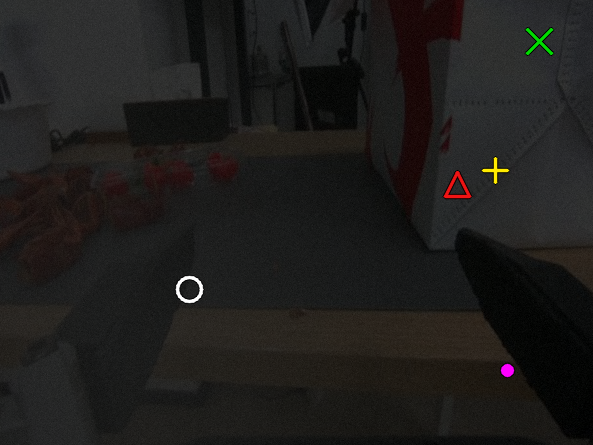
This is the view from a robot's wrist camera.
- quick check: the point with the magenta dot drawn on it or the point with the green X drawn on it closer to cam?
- The point with the magenta dot drawn on it is in front.
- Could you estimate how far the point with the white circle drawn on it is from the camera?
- Looks like 10.2 in.
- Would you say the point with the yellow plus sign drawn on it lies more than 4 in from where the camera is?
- Yep
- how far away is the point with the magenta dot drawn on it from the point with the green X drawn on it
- roughly 7.1 in
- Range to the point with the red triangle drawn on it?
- That's 10.1 in.
